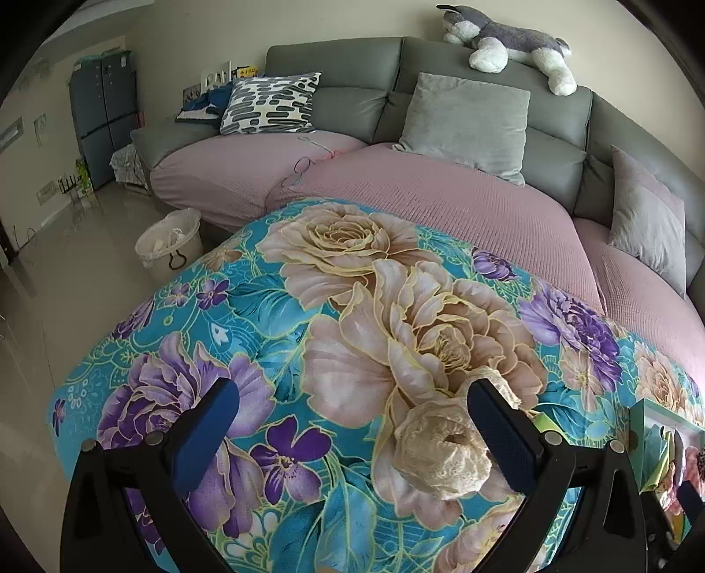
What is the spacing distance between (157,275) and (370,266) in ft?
2.396

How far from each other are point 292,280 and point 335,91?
1052 millimetres

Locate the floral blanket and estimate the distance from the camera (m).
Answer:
(308,318), 0.273 m

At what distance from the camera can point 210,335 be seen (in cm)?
25.4

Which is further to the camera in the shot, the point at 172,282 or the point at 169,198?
the point at 169,198

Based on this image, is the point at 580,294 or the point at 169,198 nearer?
the point at 580,294

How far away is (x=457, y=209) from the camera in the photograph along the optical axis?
474mm

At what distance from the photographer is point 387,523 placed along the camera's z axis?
0.510 ft

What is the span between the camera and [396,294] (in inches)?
12.04

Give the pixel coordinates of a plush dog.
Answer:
[507,39]

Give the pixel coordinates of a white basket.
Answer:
(170, 247)

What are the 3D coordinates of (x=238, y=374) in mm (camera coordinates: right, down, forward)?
(-107, 67, 234)

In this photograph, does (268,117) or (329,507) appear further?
(268,117)

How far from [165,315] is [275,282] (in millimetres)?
142

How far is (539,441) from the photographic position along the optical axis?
61mm

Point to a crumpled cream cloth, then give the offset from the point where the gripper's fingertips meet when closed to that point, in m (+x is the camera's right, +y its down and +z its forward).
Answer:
(445, 450), offset (0.066, 0.068, 0.031)

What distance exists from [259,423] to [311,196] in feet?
1.452

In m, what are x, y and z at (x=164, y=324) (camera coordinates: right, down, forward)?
(-0.214, 0.024, 0.257)

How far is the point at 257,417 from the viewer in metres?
0.209

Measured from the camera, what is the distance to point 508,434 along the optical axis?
0.074 m

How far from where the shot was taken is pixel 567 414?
20.5cm

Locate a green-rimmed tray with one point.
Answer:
(639,410)
